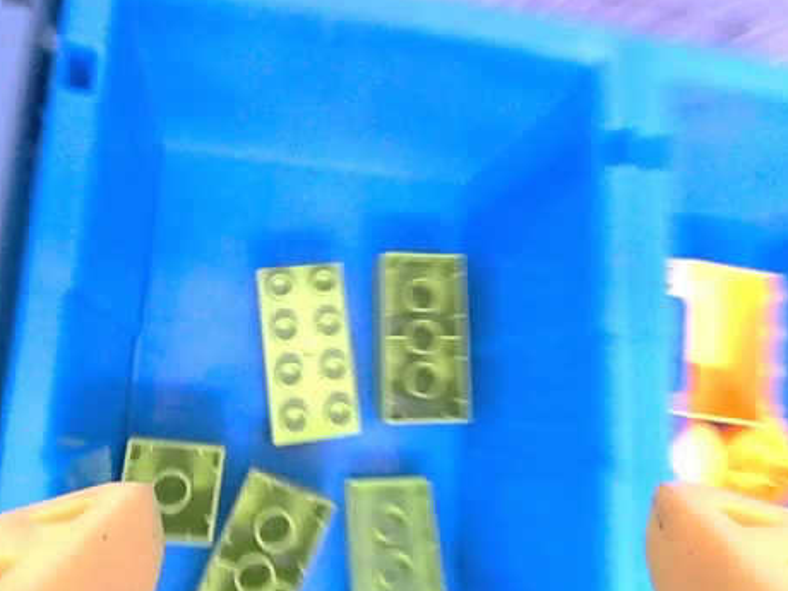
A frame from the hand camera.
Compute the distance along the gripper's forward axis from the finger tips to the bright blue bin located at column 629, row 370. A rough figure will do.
In the pointing direction, the distance still to close between the jaws and the bright blue bin located at column 629, row 370 is 0.08 m.
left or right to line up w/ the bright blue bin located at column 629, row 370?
From the hand's current position, the bright blue bin located at column 629, row 370 is to the right.
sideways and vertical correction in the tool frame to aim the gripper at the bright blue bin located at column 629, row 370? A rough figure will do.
The sideways and vertical offset from the gripper's axis to the bright blue bin located at column 629, row 370 is 0.06 m to the right and 0.03 m down.
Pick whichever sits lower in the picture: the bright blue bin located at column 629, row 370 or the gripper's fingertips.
The gripper's fingertips are lower in the picture.
